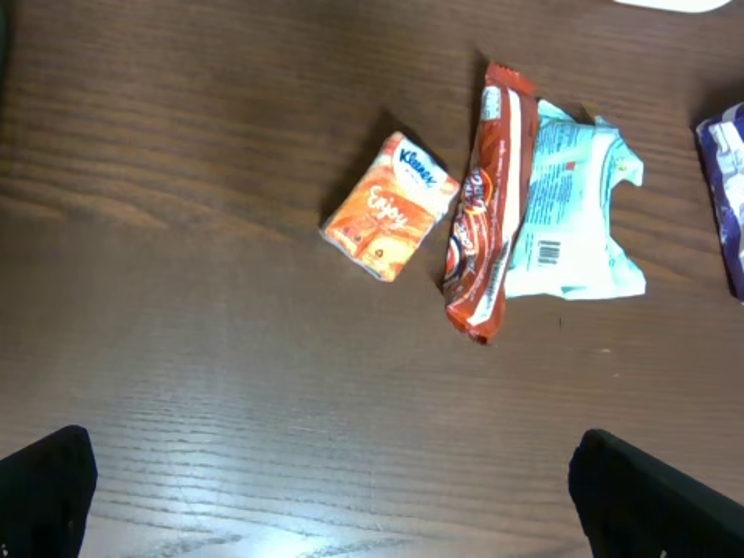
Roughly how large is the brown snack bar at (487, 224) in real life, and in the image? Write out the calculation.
True size ≈ 16.3 cm
Edge pixels: (465, 332), (519, 74)
Size in the image = √((519 - 465)² + (332 - 74)²) = 264 px
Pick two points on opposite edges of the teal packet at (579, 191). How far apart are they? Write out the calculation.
True size ≈ 10.4 cm
Edge pixels: (574, 300), (583, 125)
Size in the image = √((583 - 574)² + (300 - 125)²) = 175 px
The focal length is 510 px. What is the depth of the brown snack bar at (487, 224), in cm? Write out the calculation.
Distance = focal length × true size / size in the image = 510 × 16.3 / 264 = 31.5 cm
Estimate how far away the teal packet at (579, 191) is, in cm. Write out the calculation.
Distance = focal length × true size / size in the image = 510 × 10.4 / 175 = 30.3 cm
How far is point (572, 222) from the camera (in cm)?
29.1
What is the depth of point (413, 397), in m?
0.318
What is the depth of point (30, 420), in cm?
29.1
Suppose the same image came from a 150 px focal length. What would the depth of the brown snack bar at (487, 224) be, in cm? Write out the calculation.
Distance = focal length × true size / size in the image = 150 × 16.3 / 264 = 9.3 cm
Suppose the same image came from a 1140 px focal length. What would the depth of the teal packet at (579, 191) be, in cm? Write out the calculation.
Distance = focal length × true size / size in the image = 1140 × 10.4 / 175 = 67.7 cm
